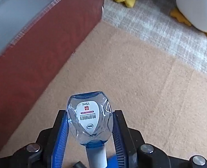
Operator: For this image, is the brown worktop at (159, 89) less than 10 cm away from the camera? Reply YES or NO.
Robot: NO
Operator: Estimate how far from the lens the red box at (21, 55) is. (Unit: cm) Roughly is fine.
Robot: 13
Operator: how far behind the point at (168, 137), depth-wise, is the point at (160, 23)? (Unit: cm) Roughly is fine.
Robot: 7
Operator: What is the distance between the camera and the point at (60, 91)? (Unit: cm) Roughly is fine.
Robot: 21
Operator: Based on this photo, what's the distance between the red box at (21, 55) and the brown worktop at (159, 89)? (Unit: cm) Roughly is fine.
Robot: 17
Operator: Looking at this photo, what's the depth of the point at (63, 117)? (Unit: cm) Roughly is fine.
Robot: 11
